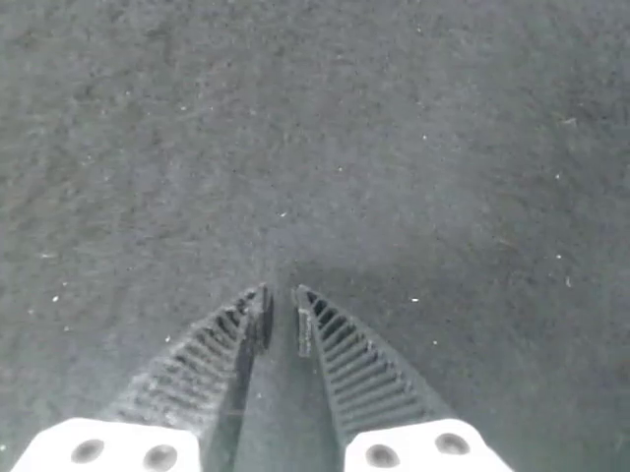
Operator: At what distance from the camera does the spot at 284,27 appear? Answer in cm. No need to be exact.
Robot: 14 centimeters
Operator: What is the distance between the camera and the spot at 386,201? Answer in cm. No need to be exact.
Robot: 14 centimeters
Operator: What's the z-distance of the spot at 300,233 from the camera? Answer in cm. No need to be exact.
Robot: 14 centimeters
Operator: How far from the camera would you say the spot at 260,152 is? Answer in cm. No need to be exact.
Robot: 14 centimeters
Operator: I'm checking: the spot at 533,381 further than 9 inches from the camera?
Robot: no
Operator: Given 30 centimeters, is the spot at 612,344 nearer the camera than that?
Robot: yes
